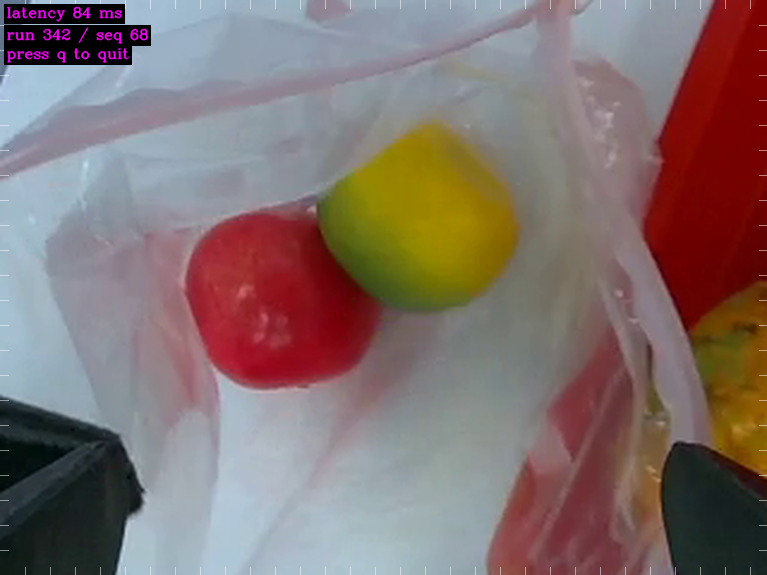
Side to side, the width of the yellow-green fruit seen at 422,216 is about sixty-five millimetres.
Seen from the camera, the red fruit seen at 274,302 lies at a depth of three hundred fifty-four millimetres.
